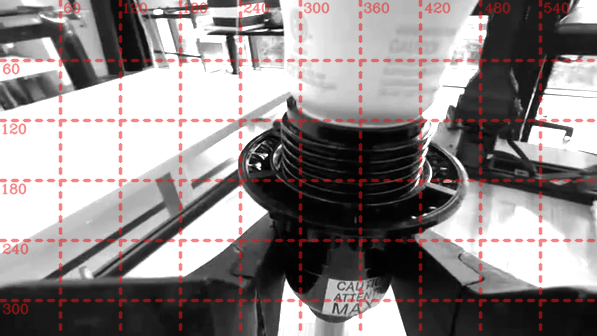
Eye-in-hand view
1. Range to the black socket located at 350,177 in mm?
70
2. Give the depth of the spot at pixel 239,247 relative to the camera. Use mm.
75
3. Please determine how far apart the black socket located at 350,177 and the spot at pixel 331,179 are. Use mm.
4
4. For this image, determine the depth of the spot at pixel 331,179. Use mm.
71
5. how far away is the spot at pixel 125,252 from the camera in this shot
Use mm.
436
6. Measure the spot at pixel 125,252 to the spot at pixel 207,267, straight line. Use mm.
451
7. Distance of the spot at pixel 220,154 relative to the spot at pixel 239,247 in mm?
590
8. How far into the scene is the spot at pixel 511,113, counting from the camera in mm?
460
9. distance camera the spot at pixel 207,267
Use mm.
65
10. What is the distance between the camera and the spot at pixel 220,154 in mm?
641
